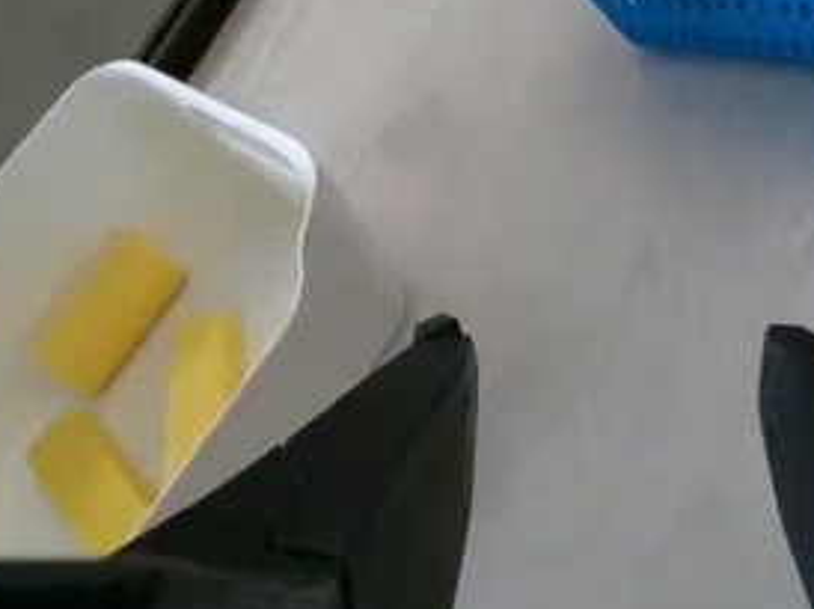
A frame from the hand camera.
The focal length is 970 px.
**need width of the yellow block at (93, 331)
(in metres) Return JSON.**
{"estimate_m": 0.033}

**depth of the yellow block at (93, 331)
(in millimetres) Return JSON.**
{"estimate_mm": 374}

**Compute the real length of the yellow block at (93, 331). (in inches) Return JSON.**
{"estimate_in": 2.4}

